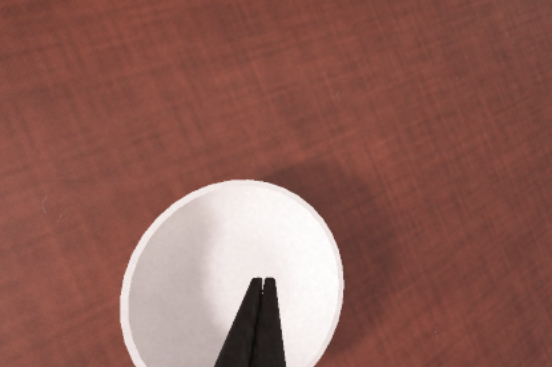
From the tips of the fingers, how far forward along the approach axis is the bowl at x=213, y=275, in mm? Tell me briefly. Answer: Approximately 48 millimeters.
From the tips of the fingers, how far forward along the approach axis is the point at x=427, y=238, in mm? Tell me briefly. Answer: Approximately 98 millimeters.
From the tips of the fingers, how far forward along the approach axis is the point at x=96, y=333, in mm? Tell me briefly. Answer: Approximately 29 millimeters.
From the tips of the fingers, how far forward along the approach axis is the point at x=447, y=253, in mm? Tell me briefly. Answer: Approximately 100 millimeters.
Up or down in the image to point at the point at x=96, y=333? Tell me briefly. Answer: In the picture, down.
